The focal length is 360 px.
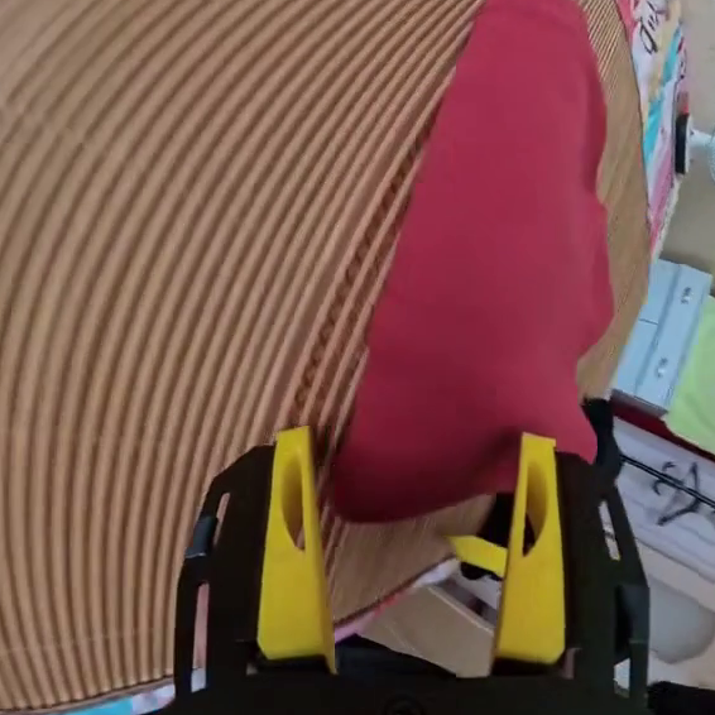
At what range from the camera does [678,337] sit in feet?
4.811

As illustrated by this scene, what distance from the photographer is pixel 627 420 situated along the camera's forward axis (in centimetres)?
175.6

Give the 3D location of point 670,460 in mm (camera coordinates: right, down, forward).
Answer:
(1847, 523, 1512)

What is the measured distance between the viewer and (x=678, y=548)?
1.361 metres

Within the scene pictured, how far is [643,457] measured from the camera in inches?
63.94

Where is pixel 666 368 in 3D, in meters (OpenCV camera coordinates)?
(1.647, -0.032, 1.464)

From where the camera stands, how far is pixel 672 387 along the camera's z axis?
140.5 cm

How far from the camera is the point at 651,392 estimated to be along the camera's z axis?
147.0 cm

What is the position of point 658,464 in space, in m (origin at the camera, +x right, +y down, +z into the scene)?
(1.788, 0.555, 1.551)

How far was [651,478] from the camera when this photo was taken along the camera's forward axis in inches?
61.57

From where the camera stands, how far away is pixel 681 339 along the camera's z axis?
4.776 feet

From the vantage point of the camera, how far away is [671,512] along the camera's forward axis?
1.434 m
